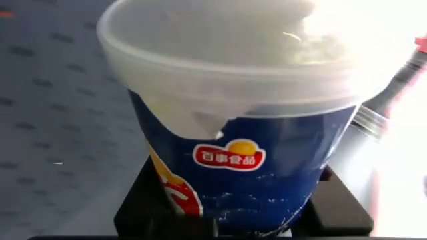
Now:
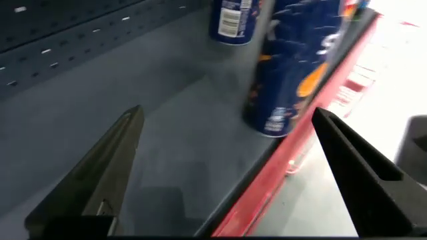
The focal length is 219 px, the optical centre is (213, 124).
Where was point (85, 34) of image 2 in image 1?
out of view
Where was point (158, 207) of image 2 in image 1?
out of view
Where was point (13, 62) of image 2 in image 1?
out of view
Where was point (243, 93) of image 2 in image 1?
out of view
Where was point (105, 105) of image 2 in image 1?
out of view
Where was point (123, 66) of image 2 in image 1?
out of view
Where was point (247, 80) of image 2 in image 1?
out of view
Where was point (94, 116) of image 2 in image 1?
out of view
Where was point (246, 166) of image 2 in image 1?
out of view
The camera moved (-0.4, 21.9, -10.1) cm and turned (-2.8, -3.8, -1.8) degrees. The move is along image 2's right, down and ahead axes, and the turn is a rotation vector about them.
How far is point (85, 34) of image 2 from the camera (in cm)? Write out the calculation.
Match in image 1: out of view, so can't triangulate
Depth by eye ~ 31.5 cm
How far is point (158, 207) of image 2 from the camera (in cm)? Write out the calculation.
Match in image 1: out of view, so can't triangulate
Depth by eye ~ 20.3 cm
